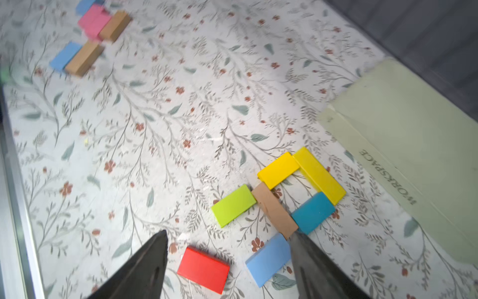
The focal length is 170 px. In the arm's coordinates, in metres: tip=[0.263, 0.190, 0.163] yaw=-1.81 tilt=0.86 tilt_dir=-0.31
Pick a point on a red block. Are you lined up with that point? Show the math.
Red block: at (203, 269)
Where the gripper would land if lowered straight down: (223, 230)
Gap right in the picture: about -0.024 m
Gap up in the picture: about -0.042 m
Picture right, in the arm's axes = (cos(yaw), sin(yaw)) = (cos(-1.81), sin(-1.81)) = (-0.237, -0.972)
Picture up, in the arm's axes = (-sin(yaw), cos(yaw)) = (0.972, -0.237)
Move = gap right * picture right + gap up * picture up = -0.024 * (-0.237, -0.972) + (-0.042) * (0.972, -0.237) = (-0.035, 0.033) m
Target = tip + move = (0.263, 0.190) + (-0.035, 0.033) = (0.228, 0.223) m
Distance to move = sqrt((-0.035)^2 + 0.033^2) = 0.048 m
Lined up (within 0.02 m)? 0.048 >= 0.02, so no
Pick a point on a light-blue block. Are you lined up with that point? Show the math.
Light-blue block: at (271, 258)
Where the gripper would land if lowered straight down: (223, 230)
Gap right in the picture: about 0.064 m
Gap up in the picture: about -0.030 m
Picture right, in the arm's axes = (cos(yaw), sin(yaw)) = (cos(-1.81), sin(-1.81)) = (-0.237, -0.972)
Picture up, in the arm's axes = (-sin(yaw), cos(yaw)) = (0.972, -0.237)
Move = gap right * picture right + gap up * picture up = 0.064 * (-0.237, -0.972) + (-0.030) * (0.972, -0.237) = (-0.044, -0.055) m
Target = tip + move = (0.263, 0.190) + (-0.044, -0.055) = (0.219, 0.135) m
Distance to move = sqrt((-0.044)^2 + (-0.055)^2) = 0.070 m
Lined up (within 0.02 m)? 0.070 >= 0.02, so no
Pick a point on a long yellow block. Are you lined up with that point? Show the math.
Long yellow block: at (316, 173)
Where the gripper would land if lowered straight down: (223, 230)
Gap right in the picture: about 0.144 m
Gap up in the picture: about 0.076 m
Picture right, in the arm's axes = (cos(yaw), sin(yaw)) = (cos(-1.81), sin(-1.81)) = (-0.237, -0.972)
Picture up, in the arm's axes = (-sin(yaw), cos(yaw)) = (0.972, -0.237)
Move = gap right * picture right + gap up * picture up = 0.144 * (-0.237, -0.972) + 0.076 * (0.972, -0.237) = (0.040, -0.158) m
Target = tip + move = (0.263, 0.190) + (0.040, -0.158) = (0.303, 0.032) m
Distance to move = sqrt(0.040^2 + (-0.158)^2) = 0.163 m
Lined up (within 0.02 m)? 0.163 >= 0.02, so no
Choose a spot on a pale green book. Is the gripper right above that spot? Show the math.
Pale green book: at (409, 135)
Where the gripper would land if lowered straight down: (223, 230)
Gap right in the picture: about 0.290 m
Gap up in the picture: about 0.131 m
Picture right, in the arm's axes = (cos(yaw), sin(yaw)) = (cos(-1.81), sin(-1.81)) = (-0.237, -0.972)
Picture up, in the arm's axes = (-sin(yaw), cos(yaw)) = (0.972, -0.237)
Move = gap right * picture right + gap up * picture up = 0.290 * (-0.237, -0.972) + 0.131 * (0.972, -0.237) = (0.059, -0.313) m
Target = tip + move = (0.263, 0.190) + (0.059, -0.313) = (0.322, -0.123) m
Distance to move = sqrt(0.059^2 + (-0.313)^2) = 0.319 m
Lined up (within 0.02 m)? 0.319 >= 0.02, so no
